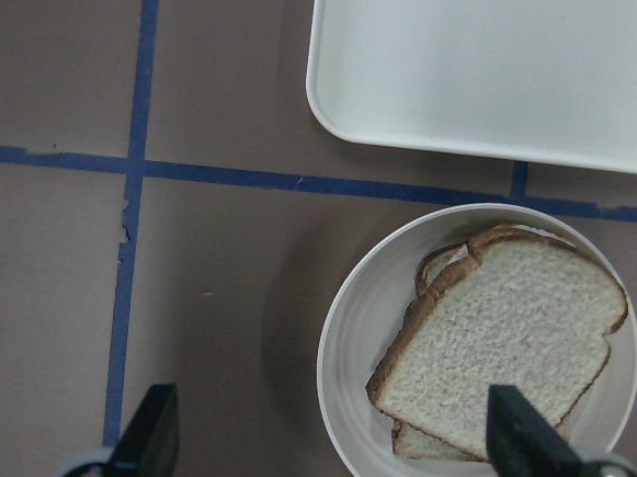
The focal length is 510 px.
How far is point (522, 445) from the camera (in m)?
0.123
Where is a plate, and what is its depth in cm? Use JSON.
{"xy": [365, 317], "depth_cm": 28.6}
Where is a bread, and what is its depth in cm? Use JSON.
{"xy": [521, 313], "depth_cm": 25.8}
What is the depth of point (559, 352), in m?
0.261
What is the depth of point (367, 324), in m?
0.287
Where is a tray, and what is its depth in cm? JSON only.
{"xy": [495, 54], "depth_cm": 28.8}
